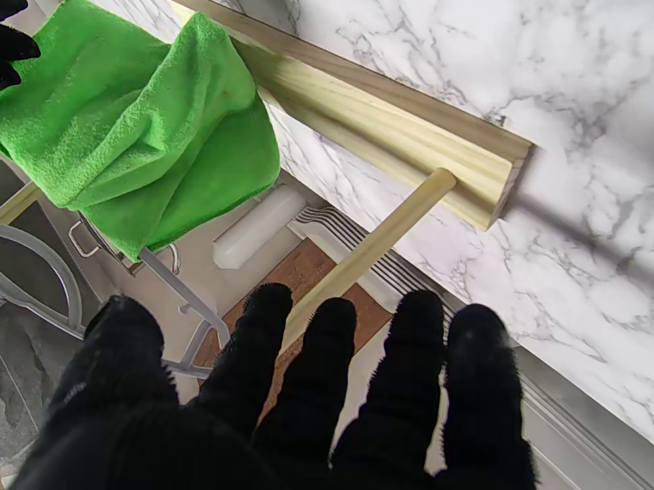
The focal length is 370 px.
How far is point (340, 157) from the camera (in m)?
0.376
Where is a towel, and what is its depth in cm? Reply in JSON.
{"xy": [131, 122], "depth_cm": 24.2}
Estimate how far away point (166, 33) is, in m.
0.469
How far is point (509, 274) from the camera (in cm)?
29.8
